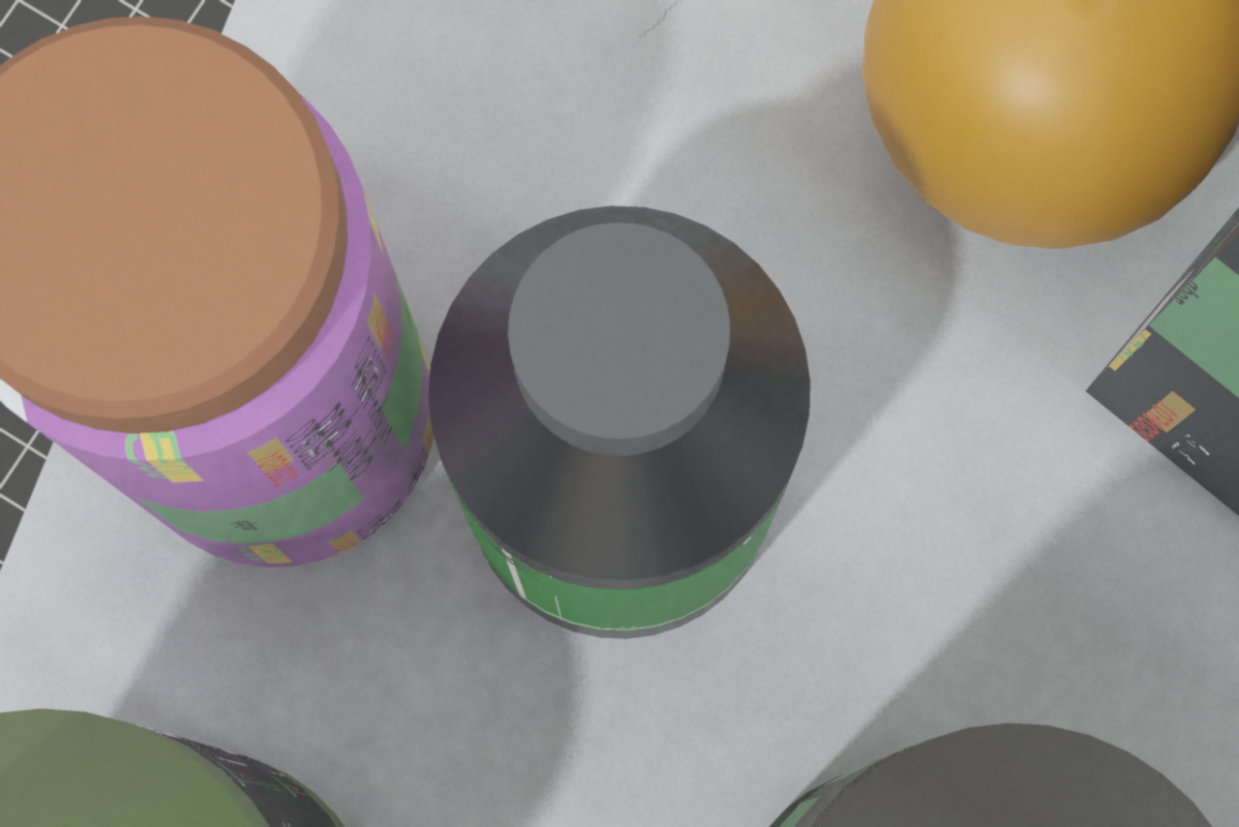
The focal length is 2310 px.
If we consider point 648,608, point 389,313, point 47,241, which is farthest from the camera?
point 648,608

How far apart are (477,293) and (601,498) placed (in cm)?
3.9

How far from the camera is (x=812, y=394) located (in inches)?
17.49

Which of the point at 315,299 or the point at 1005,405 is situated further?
the point at 1005,405

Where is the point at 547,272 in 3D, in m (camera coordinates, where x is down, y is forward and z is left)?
(-0.019, 0.313, 0.010)

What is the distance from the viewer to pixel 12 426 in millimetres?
1212

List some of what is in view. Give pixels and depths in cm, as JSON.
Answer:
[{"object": "bottle", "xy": [619, 415], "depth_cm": 30.9}]

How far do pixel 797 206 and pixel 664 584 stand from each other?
118 mm

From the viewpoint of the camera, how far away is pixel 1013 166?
399 mm

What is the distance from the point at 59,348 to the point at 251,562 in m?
0.131

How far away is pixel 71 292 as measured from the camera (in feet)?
0.990

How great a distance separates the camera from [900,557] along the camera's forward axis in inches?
17.25

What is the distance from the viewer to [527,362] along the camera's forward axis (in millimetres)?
311

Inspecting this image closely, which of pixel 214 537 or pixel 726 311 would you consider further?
pixel 214 537

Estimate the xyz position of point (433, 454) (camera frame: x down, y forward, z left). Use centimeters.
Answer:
(0.8, 44.2, 3.6)

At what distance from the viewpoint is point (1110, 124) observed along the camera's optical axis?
39.3cm

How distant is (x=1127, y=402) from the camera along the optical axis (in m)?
0.431

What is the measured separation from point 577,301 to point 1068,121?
12.0 cm
